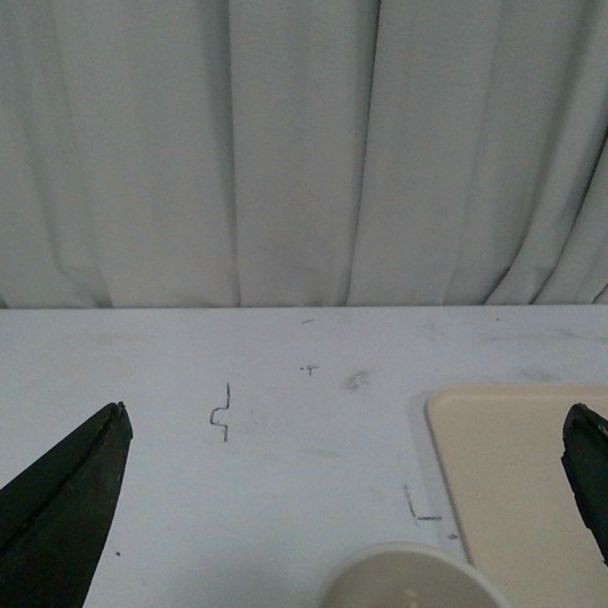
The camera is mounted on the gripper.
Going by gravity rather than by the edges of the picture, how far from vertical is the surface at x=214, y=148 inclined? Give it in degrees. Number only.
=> 4
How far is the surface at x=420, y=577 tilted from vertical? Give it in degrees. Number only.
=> 16
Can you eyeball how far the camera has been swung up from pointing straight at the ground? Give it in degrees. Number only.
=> 58
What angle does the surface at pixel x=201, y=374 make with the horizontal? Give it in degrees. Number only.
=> 0
